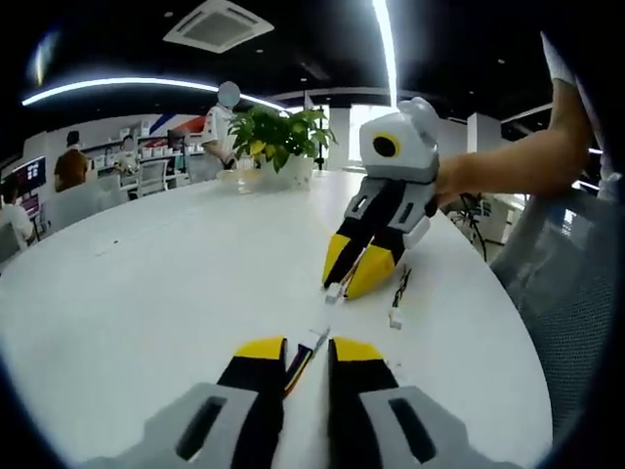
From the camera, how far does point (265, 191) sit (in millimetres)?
679

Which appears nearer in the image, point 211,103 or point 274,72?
point 274,72

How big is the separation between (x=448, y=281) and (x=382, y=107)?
5.694 metres

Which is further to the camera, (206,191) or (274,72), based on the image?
(274,72)

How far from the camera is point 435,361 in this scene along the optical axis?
103mm

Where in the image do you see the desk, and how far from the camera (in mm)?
(176, 264), 209 mm

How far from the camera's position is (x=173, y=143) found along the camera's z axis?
2.933 meters

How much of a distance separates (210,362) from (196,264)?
0.455 ft

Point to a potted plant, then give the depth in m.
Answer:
[278, 142], 0.604 m

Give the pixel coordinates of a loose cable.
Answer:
(398, 295)

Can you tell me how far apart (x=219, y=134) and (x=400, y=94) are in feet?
15.209

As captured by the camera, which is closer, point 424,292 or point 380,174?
point 424,292

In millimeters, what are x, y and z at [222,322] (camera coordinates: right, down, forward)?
(-65, 60, 137)

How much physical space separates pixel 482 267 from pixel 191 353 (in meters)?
0.350

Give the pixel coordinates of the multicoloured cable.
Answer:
(298,357)

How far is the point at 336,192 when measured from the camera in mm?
670

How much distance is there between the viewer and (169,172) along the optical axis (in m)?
2.976

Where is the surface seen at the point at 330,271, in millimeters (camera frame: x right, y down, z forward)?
(18, 25, 178)

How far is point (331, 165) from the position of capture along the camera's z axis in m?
5.186

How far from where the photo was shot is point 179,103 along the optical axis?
370.5 cm

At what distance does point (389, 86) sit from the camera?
11.742 feet
